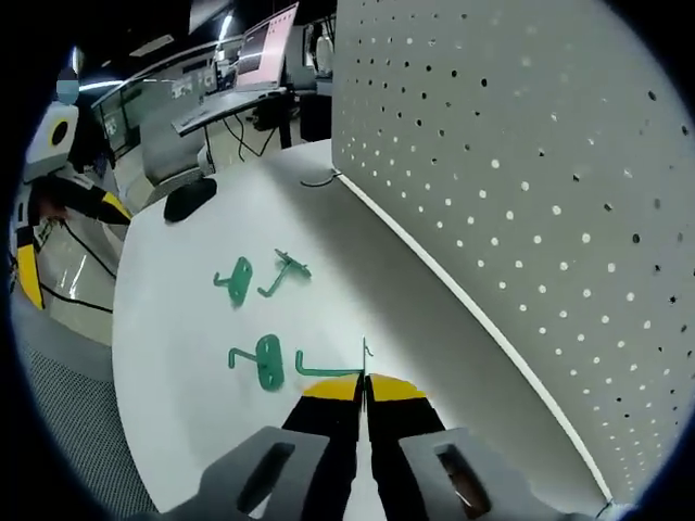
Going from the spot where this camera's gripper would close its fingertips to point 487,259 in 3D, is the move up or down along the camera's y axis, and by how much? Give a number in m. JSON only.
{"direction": "up", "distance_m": 0.061}

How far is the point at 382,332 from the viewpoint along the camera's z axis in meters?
0.184

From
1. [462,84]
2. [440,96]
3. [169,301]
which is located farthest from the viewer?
[169,301]

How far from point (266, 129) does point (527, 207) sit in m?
3.641

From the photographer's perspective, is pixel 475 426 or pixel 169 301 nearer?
pixel 475 426

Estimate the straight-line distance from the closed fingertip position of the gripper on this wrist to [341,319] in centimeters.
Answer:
6.8

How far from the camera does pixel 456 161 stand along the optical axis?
0.152m

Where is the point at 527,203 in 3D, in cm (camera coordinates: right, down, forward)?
(10.7, -4.1, 11.6)

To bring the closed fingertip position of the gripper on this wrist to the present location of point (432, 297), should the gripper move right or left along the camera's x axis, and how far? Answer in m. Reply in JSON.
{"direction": "right", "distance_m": 0.056}

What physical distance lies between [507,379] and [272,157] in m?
0.488

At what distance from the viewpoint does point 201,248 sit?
0.230m

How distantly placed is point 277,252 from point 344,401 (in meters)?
0.165

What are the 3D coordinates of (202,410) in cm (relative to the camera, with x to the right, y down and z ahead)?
(-12.8, 11.6, 12.4)

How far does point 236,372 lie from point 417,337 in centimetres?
15.3

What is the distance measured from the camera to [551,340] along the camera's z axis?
12.6cm

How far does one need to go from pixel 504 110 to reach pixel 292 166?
13.34 inches

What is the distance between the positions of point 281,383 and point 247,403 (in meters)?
0.035

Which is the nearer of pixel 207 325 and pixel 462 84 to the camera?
pixel 462 84

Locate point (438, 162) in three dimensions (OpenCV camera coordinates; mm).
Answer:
(63, -86, 168)

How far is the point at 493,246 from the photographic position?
0.509 feet

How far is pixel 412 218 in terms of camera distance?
229 millimetres

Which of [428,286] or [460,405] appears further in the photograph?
[428,286]

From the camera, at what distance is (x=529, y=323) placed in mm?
144

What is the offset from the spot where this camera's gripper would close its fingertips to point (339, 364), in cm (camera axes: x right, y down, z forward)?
(-2.8, 2.0, 3.7)

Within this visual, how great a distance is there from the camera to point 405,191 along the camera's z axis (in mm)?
220

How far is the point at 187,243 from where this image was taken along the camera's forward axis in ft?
0.764

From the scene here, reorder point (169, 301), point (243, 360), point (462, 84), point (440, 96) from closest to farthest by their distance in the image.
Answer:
point (462, 84) < point (440, 96) < point (243, 360) < point (169, 301)
